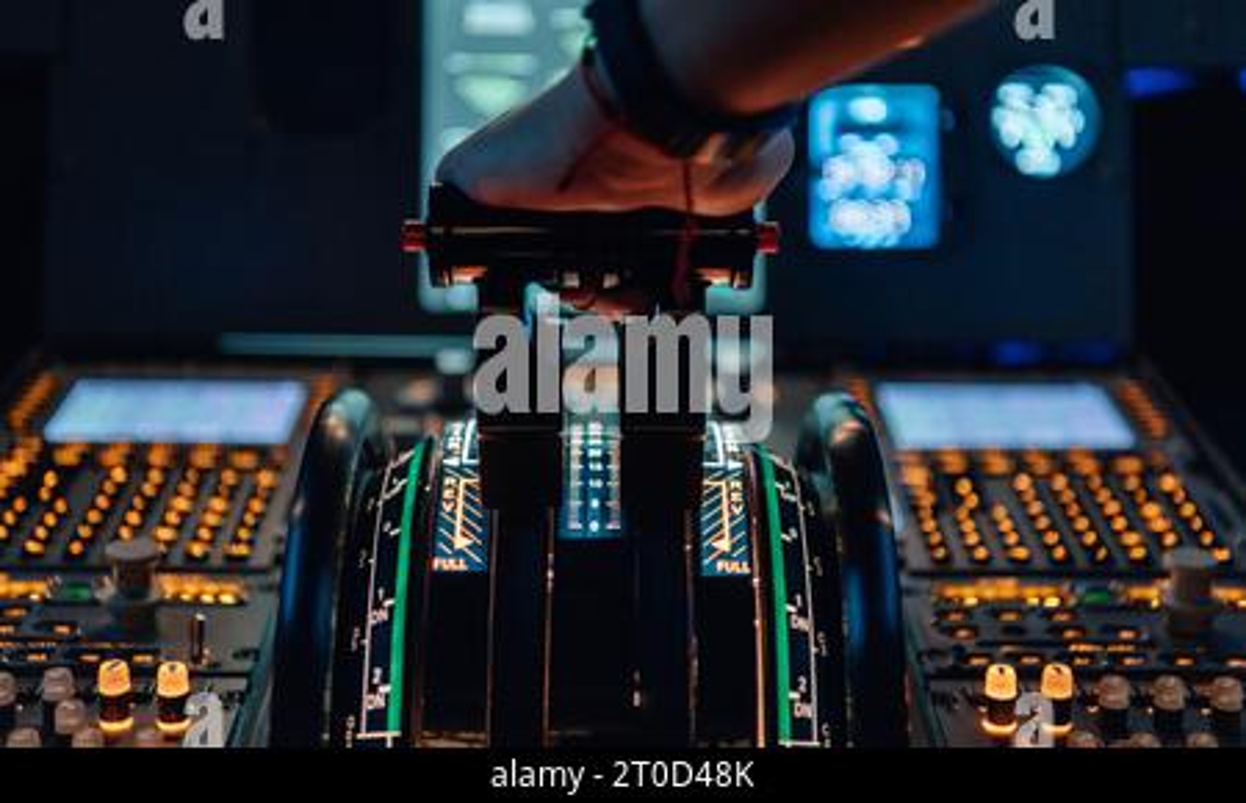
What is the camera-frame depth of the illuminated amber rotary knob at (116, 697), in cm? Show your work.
Edges: (113, 658), (117, 736)
True size across the view ~ 2.6 cm
Size in the image = sqrt((117 - 113)**2 + (736 - 658)**2) = 78 px
Focal length ~ 3590 px
Depth = focal length * true size / size in the image = 3590 * 2.6 / 78 = 119.7 cm
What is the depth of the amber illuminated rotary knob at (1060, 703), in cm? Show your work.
Edges: (1058, 662), (1058, 737)
True size across the view ~ 2.5 cm
Size in the image = 737 - 662 = 75 px
Depth = focal length * true size / size in the image = 3590 * 2.5 / 75 = 119.7 cm
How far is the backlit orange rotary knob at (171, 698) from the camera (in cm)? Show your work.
Edges: (173, 660), (173, 737)
True size across the view ~ 2.6 cm
Size in the image = 737 - 660 = 77 px
Depth = focal length * true size / size in the image = 3590 * 2.6 / 77 = 121.2 cm
